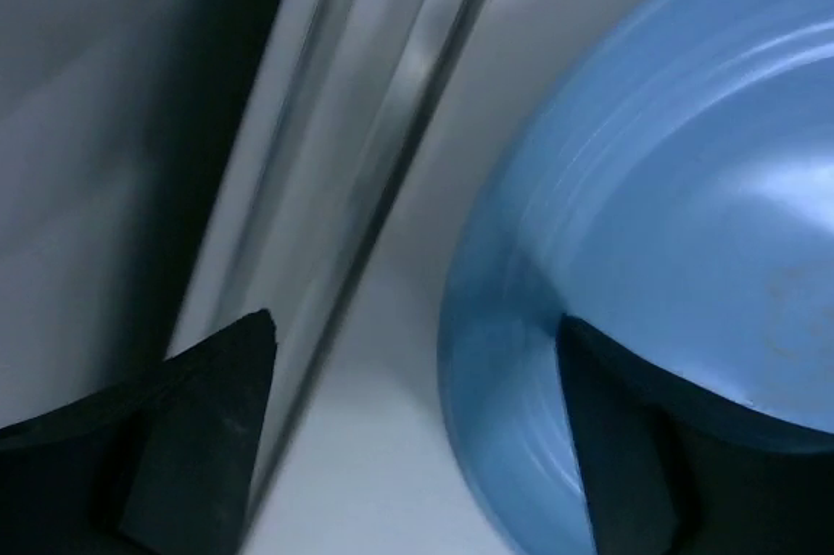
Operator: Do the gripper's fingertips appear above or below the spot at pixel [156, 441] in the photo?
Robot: above
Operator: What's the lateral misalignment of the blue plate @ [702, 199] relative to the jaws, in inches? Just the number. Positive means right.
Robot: 2.7
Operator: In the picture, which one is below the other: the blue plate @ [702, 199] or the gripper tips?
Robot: the gripper tips
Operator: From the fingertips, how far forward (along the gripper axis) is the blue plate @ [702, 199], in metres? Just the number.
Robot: 0.014
